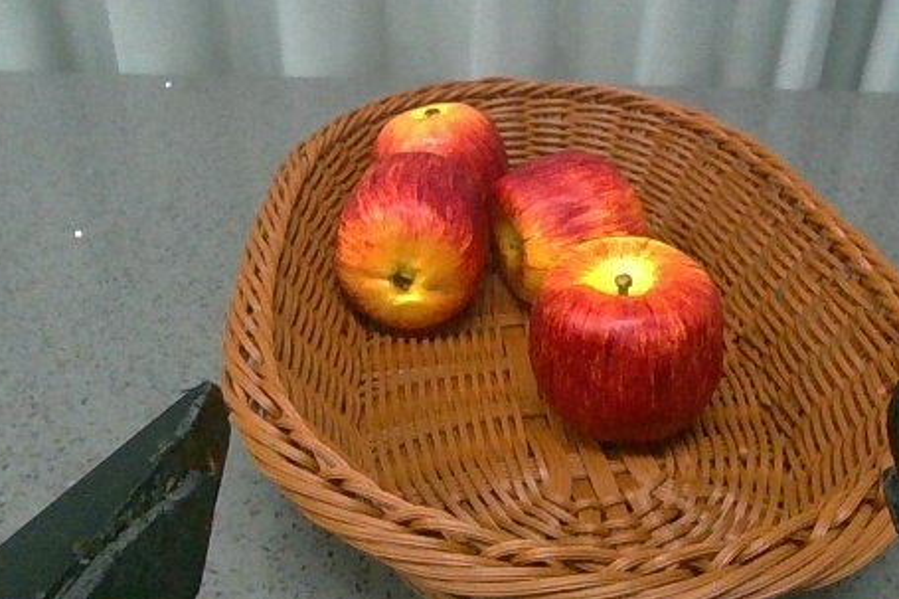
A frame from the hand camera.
Input: Cutting the print down the middle and keeping only the left piece, would you still have most of the apple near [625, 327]?
Output: no
Input: If you counted objects on each side of the photo's vertical midline, which side's count, left or right, would include the apple?
Output: right
